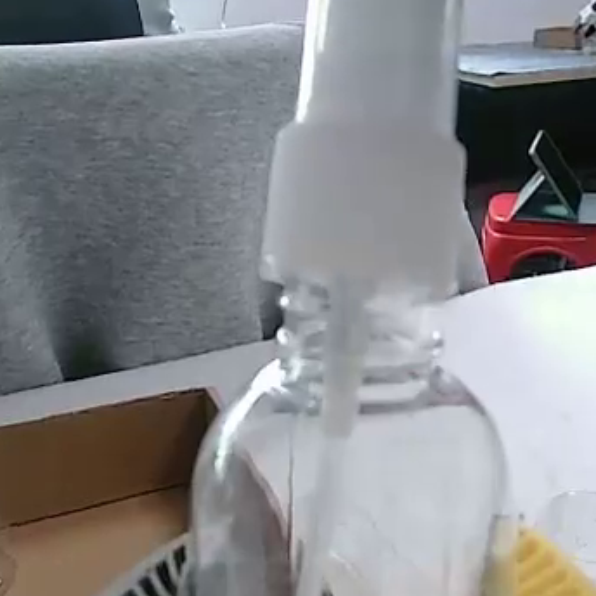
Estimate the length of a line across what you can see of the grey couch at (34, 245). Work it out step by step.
True size ≈ 18.6 cm
Edges: (22, 47), (43, 383)
Size in pixels = √((43 - 22)² + (383 - 47)²) = 337 px
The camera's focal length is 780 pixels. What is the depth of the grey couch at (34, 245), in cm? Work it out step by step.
Depth = focal length · true size / size in pixels = 780 · 18.6 / 337 = 43.1 cm
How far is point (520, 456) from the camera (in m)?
0.392
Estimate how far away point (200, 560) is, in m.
0.103
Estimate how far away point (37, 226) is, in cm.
40.7
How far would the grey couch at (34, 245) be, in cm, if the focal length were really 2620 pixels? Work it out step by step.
Depth = focal length · true size / size in pixels = 2620 · 18.6 / 337 = 144.6 cm
